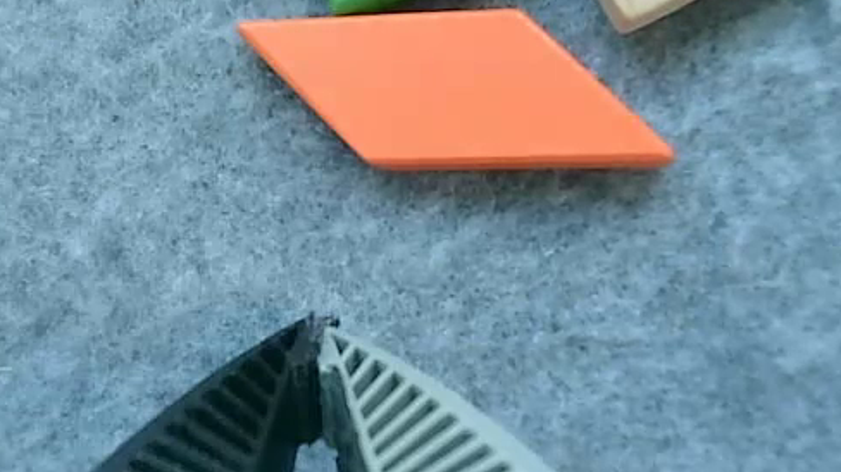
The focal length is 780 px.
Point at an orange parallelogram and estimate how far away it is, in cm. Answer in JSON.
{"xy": [450, 88], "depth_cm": 12.5}
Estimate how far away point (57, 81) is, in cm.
15.0
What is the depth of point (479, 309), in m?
0.13
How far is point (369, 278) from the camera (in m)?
0.14
